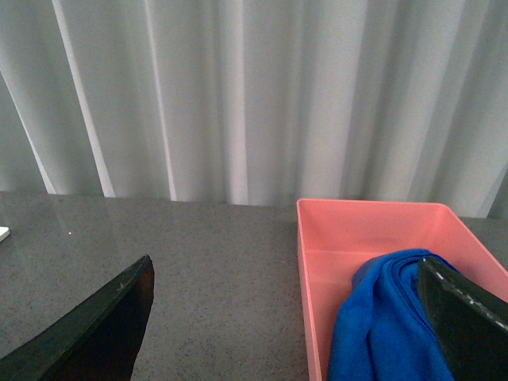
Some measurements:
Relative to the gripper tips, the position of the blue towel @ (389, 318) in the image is lower.
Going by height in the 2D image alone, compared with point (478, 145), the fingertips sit lower.
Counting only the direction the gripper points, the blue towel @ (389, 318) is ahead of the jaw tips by 18 cm.
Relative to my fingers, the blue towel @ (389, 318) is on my right.
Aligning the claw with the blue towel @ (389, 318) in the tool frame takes 15 cm right and 25 cm down.
